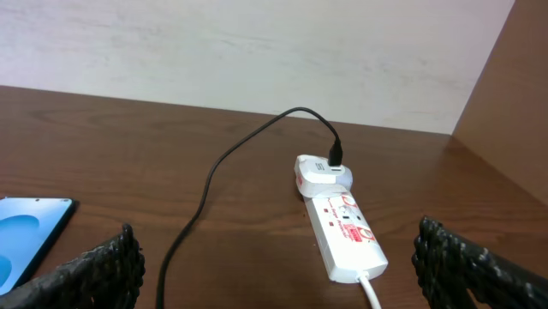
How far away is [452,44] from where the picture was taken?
23.08 inches

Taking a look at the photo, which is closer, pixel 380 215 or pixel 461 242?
pixel 461 242

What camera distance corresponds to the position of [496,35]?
584 millimetres

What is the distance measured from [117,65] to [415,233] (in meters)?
0.599

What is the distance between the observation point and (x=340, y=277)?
280mm

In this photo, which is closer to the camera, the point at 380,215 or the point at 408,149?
the point at 380,215

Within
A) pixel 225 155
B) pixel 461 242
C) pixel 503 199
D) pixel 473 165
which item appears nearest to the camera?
pixel 461 242

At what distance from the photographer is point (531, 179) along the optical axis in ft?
1.649

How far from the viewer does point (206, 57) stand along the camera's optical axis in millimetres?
556

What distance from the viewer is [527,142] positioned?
0.514 meters

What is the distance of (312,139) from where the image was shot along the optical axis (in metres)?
0.557

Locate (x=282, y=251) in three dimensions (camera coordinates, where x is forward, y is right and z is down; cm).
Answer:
(30.7, 1.2, 10.9)

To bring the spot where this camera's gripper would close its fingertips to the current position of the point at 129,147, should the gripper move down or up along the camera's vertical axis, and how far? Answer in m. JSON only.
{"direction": "up", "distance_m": 0.044}

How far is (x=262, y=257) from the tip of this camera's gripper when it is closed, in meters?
0.216

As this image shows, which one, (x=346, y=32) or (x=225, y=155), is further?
(x=346, y=32)

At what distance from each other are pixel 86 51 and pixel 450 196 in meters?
0.711

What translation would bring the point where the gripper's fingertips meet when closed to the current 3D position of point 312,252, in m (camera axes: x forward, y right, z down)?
(0.218, 0.046, 0.077)

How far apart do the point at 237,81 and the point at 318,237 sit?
385 mm

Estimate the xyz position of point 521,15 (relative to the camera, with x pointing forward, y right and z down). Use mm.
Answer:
(535, 484, -266)

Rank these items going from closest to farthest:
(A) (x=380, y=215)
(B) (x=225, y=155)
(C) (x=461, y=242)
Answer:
(C) (x=461, y=242) → (A) (x=380, y=215) → (B) (x=225, y=155)

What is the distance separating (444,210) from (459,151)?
27.3 centimetres

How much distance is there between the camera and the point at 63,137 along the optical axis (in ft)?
1.403

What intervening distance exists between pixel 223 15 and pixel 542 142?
2.031 feet

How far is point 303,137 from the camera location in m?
0.558

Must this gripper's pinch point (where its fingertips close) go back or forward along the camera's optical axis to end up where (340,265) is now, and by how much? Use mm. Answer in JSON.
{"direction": "forward", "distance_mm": 180}

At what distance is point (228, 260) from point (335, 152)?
0.183 meters

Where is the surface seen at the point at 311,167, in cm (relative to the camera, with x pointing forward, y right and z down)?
(35.6, 5.1, 1.9)
